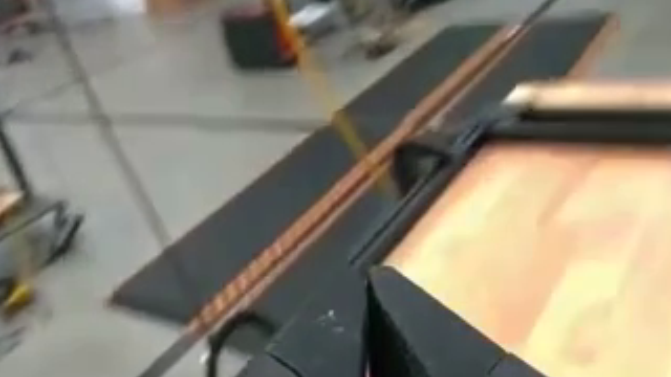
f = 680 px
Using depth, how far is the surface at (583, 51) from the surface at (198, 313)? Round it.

7 feet

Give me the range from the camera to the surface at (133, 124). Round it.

13 feet

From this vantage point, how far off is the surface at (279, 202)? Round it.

9 feet

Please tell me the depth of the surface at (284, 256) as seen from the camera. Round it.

8 feet

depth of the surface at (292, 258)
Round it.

8 feet

